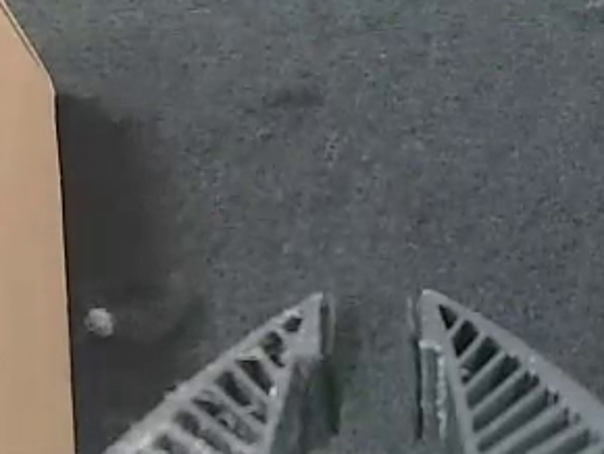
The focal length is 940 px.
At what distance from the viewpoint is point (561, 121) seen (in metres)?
0.238

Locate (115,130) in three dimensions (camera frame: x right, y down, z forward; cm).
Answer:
(-5.1, -2.7, 26.8)

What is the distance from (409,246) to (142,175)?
7.6 centimetres

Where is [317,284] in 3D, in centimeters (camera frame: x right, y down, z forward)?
(0.4, 1.4, 22.8)

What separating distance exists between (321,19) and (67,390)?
125 mm

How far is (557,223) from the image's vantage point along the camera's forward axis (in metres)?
0.222

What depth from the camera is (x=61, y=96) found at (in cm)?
27.9

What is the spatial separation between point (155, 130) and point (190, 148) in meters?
0.013

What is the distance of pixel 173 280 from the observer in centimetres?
23.8

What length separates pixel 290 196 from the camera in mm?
244

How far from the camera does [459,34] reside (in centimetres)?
26.2

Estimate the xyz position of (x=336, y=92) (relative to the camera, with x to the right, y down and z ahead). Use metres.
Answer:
(0.009, -0.037, 0.259)

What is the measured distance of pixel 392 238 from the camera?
0.756ft

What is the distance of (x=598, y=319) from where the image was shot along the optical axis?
0.207 metres

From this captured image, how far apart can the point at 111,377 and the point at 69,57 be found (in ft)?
0.352

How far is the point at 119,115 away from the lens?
272mm

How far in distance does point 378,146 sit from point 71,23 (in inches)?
4.28

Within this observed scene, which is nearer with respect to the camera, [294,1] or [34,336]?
[34,336]

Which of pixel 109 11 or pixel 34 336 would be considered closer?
pixel 34 336

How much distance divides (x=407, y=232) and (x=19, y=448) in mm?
98
